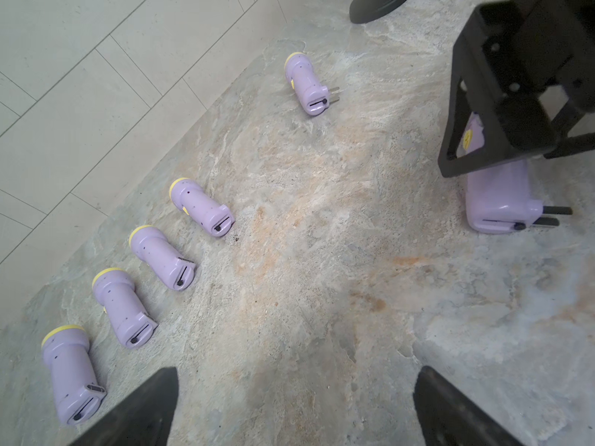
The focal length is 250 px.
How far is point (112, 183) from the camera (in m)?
0.552
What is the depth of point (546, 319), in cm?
14.7
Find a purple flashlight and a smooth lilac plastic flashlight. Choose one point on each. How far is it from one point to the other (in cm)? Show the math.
Purple flashlight: pixel (206, 211), depth ≈ 30.8 cm
Smooth lilac plastic flashlight: pixel (173, 268), depth ≈ 28.6 cm
Difference in the image plane ≈ 6.9 cm
Depth difference = 30.8 - 28.6 = 2.2 cm
Straight-line distance = sqrt(difference in the image plane^2 + depth difference^2) = sqrt(6.9^2 + 2.2^2) = 7.2 cm
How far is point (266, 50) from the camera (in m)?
0.594
